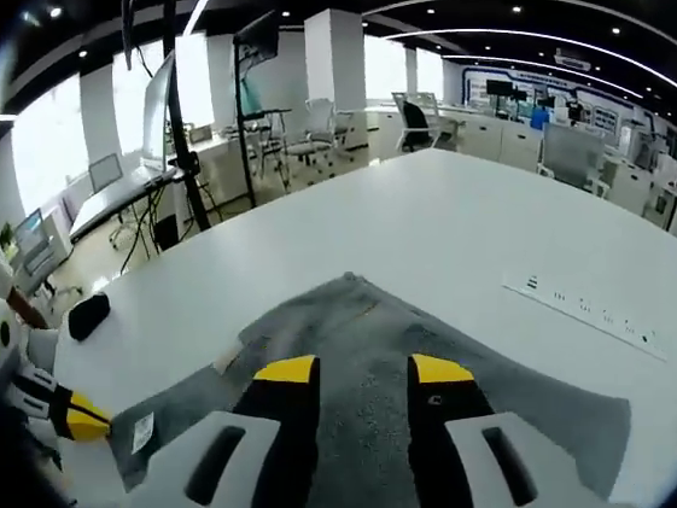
<question>If I'm looking through this camera, how far away is the spot at pixel (361, 44) (inches)? Number only.</question>
<answer>132.4</answer>
<question>If I'm looking through this camera, how far away is the spot at pixel (345, 366) (inches)? Number only.</question>
<answer>8.1</answer>
<question>If I'm looking through this camera, how far away is the spot at pixel (422, 41) (inches)? Number only.</question>
<answer>180.9</answer>
<question>If I'm looking through this camera, how far away is the spot at pixel (228, 42) (inches)? Number only.</question>
<answer>119.7</answer>
